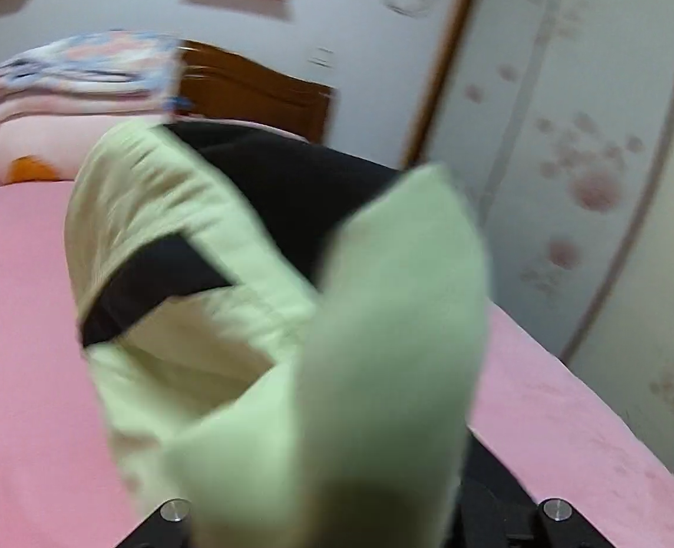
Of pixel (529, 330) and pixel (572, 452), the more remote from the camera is pixel (529, 330).
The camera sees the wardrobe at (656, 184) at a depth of 0.87 m.
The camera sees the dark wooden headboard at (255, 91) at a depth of 1.51 m.
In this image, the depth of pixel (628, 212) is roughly 0.98 m.
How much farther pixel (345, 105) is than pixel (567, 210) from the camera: 0.58 m.
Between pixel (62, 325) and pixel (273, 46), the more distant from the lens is pixel (273, 46).
